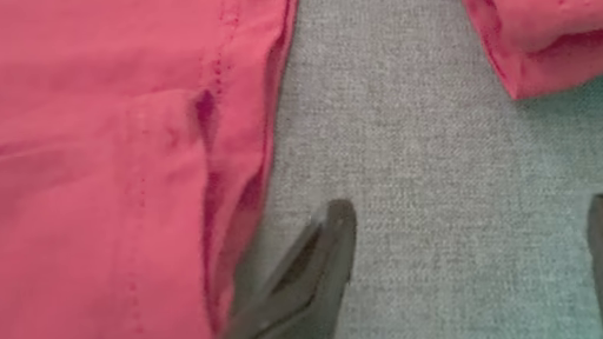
depth of the spot at pixel (94,117) ... 149 millimetres.
sensor-to-spot at pixel (411,98) distance ... 146 millimetres.
direct distance the spot at pixel (94,117)–the spot at pixel (179,27) ... 33 millimetres.
the spot at pixel (196,163) distance from lens ... 131 millimetres.
the spot at pixel (179,27) vs the spot at pixel (157,181) nearer ... The spot at pixel (157,181).
range to the spot at pixel (259,245) ... 133 millimetres.
the spot at pixel (363,186) depth from viewpoint ... 135 millimetres.
